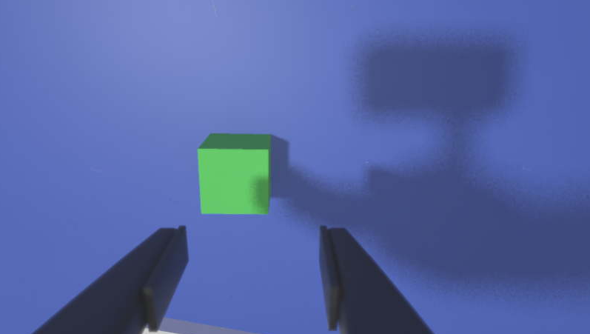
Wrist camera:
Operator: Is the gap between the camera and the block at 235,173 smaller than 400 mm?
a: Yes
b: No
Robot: a
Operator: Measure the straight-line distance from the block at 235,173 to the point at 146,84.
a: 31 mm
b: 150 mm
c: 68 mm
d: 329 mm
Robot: c
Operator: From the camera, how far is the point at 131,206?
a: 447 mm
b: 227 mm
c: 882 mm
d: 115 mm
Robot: b
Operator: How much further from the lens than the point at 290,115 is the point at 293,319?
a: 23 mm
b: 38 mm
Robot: b
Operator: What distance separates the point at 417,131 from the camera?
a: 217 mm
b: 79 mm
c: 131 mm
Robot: a
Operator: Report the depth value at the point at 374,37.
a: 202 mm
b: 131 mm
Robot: a
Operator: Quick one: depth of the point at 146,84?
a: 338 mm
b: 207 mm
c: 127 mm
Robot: b
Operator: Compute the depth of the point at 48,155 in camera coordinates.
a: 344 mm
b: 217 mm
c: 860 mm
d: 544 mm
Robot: b
